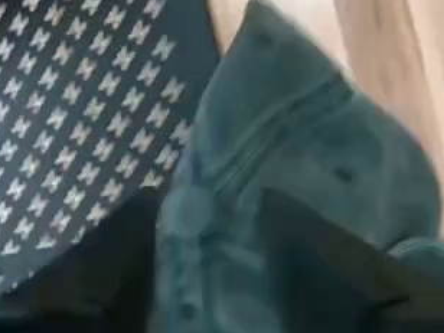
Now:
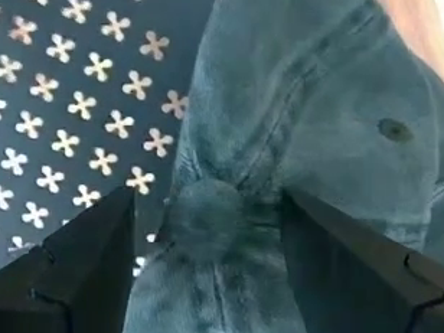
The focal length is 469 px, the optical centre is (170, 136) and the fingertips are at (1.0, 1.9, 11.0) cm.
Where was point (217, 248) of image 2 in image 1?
[194, 233]
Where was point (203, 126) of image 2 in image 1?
[198, 151]
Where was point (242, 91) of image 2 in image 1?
[227, 127]
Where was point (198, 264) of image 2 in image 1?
[182, 244]
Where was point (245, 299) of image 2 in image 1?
[212, 276]
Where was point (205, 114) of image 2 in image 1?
[199, 139]
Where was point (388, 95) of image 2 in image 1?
[345, 150]
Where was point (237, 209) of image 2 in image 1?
[212, 210]
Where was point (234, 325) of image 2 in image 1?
[202, 294]
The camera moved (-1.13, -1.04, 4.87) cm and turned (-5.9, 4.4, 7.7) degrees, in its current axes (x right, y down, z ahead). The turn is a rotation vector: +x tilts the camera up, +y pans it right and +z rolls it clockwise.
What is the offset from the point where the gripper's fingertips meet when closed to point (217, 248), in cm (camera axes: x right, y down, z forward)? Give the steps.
Match in image 1: (194, 233)
Lens distortion: small
Corrected for the turn = (194, 233) rotated by (5.9, -4.4, -7.7) degrees = (167, 182)
Shift in y = 182 - 248 = -66 px
Pixels from centre = 182 - 136 = 46 px
Depth = (focal length × move down - pixels from centre × move ahead) / shift = (469 × (-1.04) - 46 × 4.87) / (-66) = (-487.76 - 224.02) / (-66) = -711.78 / (-66) = 10.8 cm
Right of the camera = (x - centre x) × depth / focal length = (217 - 170) × 10.8 / 469 = 1.1 cm
Down from the camera = (y - centre y) × depth / focal length = (248 - 136) × 10.8 / 469 = 2.6 cm
From the fingertips = (right, down, depth) - fingertips = (1.1, 2.6, 10.8) - (1.0, 1.9, 11.0) = (0.1, 0.7, -0.2) cm
Between the fingers? yes
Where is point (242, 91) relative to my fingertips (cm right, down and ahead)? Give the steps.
Match in image 1: (227, 127)
Lens distortion: small
Corrected for the turn = (227, 127) rotated by (5.9, -4.4, -7.7) degrees = (186, 74)
Shift in x = 186 - 242 = -56 px
Pixels from centre = 186 - 170 = 16 px
Depth = (focal length × move right - pixels from centre × move ahead) / shift = (469 × (-1.13) - 16 × 4.87) / (-56) = (-529.97 - 77.92) / (-56) = -607.89 / (-56) = 10.9 cm
Right of the camera = (x - centre x) × depth / focal length = (242 - 170) × 10.9 / 469 = 1.7 cm
Down from the camera = (y - centre y) × depth / focal length = (91 - 136) × 10.9 / 469 = -1.0 cm
From the fingertips = (right, down, depth) - fingertips = (1.7, -1.0, 10.9) - (1.0, 1.9, 11.0) = (0.7, -2.9, -0.1) cm
Between the fingers? no
